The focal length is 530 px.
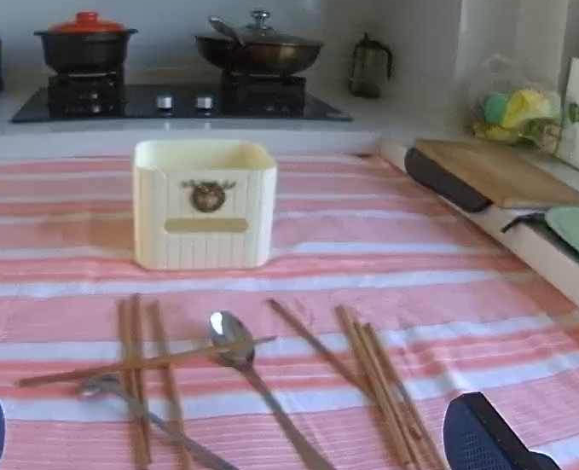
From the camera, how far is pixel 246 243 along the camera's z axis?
2.013ft

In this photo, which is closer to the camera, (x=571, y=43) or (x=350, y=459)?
(x=350, y=459)

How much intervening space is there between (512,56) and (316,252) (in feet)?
2.967

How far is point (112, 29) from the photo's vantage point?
1093 mm

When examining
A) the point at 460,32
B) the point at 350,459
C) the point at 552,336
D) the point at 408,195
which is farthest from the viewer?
the point at 460,32

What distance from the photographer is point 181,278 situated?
0.591 metres

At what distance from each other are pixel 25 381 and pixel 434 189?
0.743 metres

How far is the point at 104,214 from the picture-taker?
0.724m

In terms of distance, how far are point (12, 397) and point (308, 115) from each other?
951 millimetres

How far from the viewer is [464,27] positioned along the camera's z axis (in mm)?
1162

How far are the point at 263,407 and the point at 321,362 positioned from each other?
85 millimetres

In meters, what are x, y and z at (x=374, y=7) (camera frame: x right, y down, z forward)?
(0.283, -0.710, 1.536)

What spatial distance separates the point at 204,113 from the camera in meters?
1.105

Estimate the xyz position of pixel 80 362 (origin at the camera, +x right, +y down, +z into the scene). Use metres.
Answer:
(-0.185, 0.115, 0.435)

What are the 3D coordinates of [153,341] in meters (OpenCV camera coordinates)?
(-0.127, 0.101, 0.480)

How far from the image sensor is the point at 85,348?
1.491ft

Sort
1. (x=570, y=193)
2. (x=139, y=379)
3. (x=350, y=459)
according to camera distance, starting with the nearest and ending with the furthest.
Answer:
(x=350, y=459) < (x=139, y=379) < (x=570, y=193)

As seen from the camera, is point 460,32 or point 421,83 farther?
point 421,83

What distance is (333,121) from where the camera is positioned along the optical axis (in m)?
1.172

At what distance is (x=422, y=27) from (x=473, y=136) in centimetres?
34.0

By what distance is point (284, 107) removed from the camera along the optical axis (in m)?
1.245

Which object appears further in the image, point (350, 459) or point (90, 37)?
point (90, 37)

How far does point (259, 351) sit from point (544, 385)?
0.292 metres
